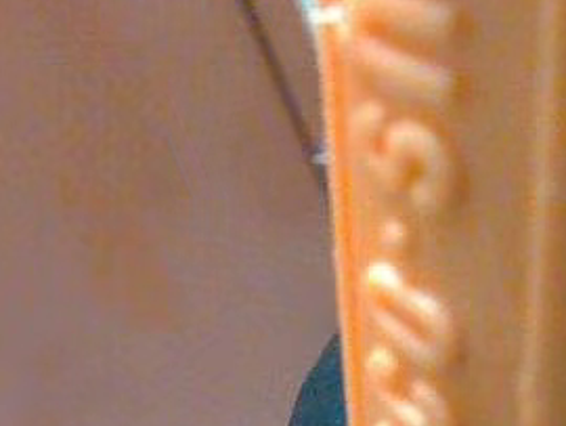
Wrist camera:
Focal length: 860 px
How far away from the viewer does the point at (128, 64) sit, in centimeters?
Depth: 64.2 cm.

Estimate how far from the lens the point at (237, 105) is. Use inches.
It's about 27.1 in away.

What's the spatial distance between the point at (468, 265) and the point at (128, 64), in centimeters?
They're about 60.9 cm apart.

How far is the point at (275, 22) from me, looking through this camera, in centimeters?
About 66.2 cm.

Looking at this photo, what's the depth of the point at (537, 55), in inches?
The depth is 1.8 in.

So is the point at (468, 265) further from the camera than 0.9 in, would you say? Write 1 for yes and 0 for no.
1

